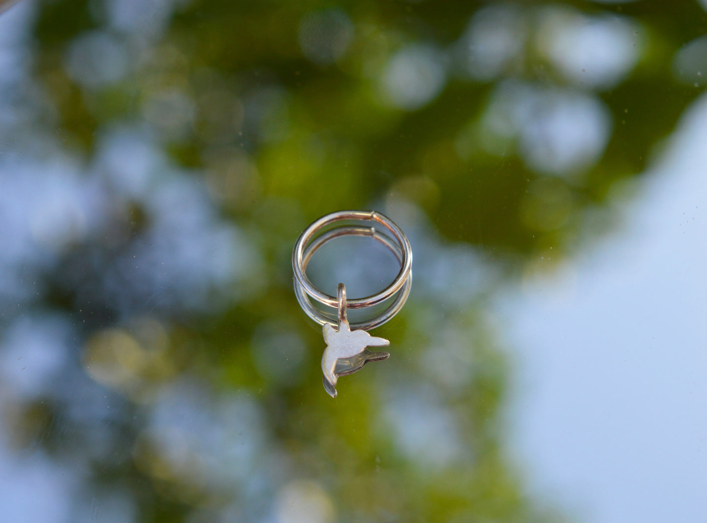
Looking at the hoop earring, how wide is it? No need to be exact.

1 cm

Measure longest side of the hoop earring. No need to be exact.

2 cm

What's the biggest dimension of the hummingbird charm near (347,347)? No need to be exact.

1 cm

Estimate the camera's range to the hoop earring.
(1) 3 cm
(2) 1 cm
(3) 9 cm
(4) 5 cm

3

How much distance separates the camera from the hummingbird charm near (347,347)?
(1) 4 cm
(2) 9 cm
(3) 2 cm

2

